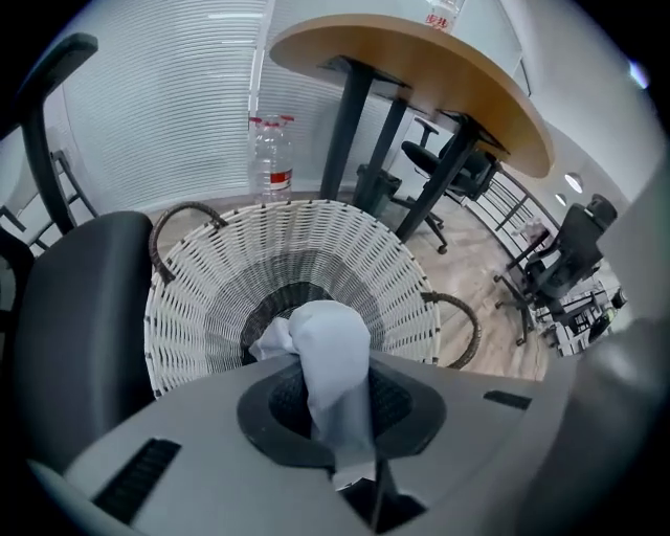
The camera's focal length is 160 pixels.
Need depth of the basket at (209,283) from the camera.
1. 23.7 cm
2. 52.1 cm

1

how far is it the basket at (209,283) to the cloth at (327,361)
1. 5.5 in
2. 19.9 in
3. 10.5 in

3

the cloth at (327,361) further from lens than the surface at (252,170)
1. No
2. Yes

1

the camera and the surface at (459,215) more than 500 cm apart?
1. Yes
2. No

2

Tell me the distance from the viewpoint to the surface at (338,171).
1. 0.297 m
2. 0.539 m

2

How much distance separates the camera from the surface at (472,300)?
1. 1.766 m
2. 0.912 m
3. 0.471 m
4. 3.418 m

2

